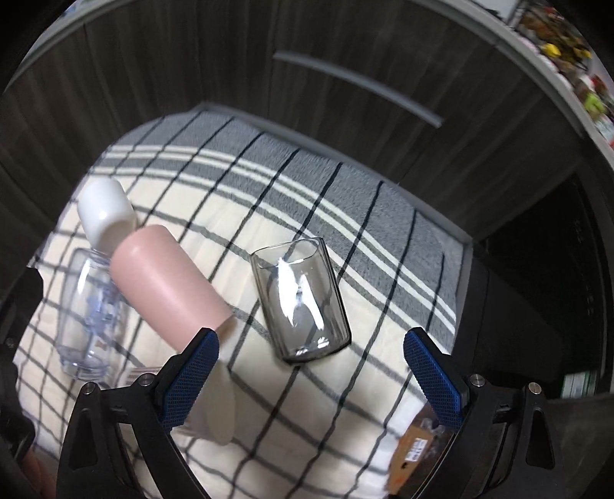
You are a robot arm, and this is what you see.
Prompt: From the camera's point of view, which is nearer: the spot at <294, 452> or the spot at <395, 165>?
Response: The spot at <294, 452>, it seems.

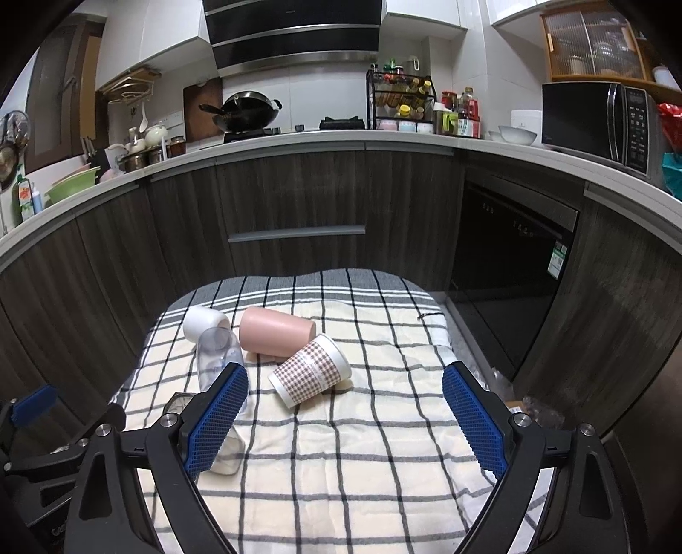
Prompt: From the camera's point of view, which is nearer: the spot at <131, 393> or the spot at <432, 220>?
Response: The spot at <131, 393>, it seems.

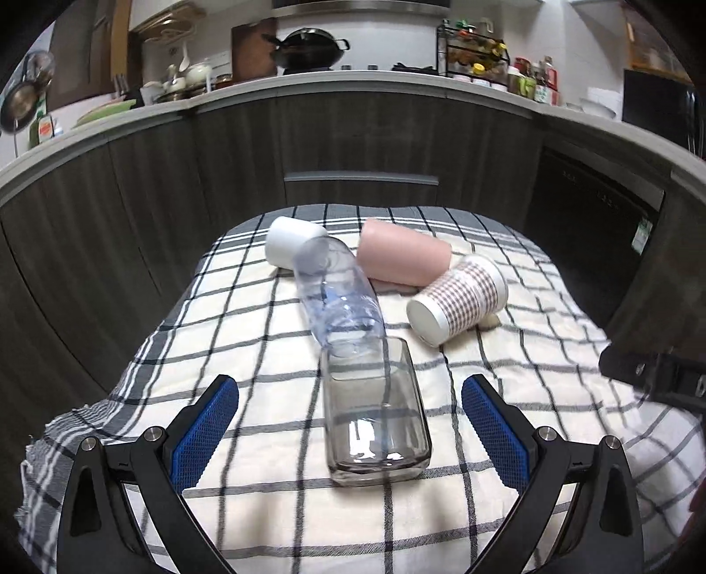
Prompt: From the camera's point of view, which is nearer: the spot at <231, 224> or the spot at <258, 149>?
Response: The spot at <258, 149>, it seems.

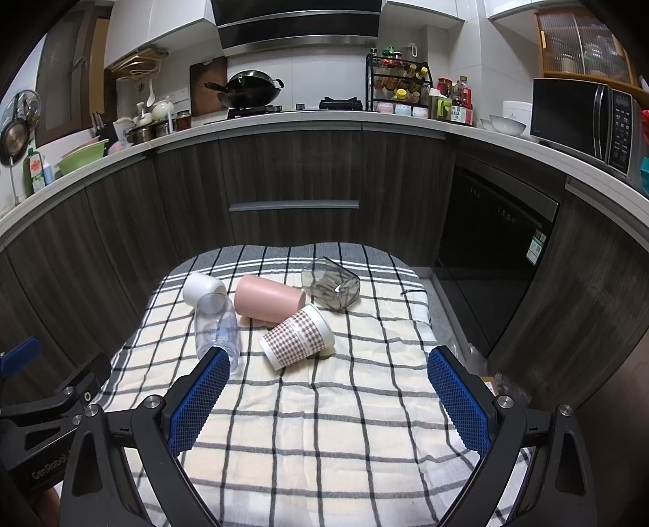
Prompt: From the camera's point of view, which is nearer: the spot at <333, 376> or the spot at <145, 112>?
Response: The spot at <333, 376>, it seems.

